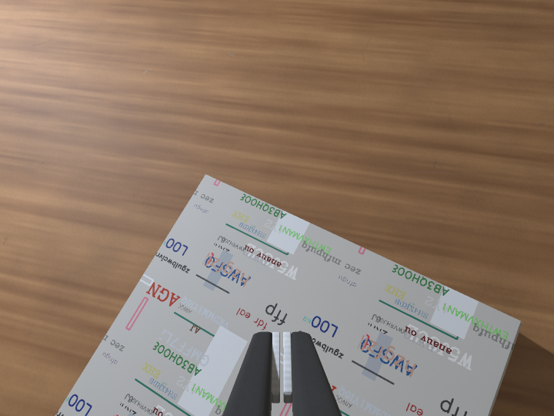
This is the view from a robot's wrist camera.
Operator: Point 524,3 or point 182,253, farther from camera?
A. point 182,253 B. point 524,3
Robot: B
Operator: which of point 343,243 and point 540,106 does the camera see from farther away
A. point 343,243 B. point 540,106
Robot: B
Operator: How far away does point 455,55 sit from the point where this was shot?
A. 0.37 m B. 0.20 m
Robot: B
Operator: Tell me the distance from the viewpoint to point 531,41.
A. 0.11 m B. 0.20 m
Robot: B
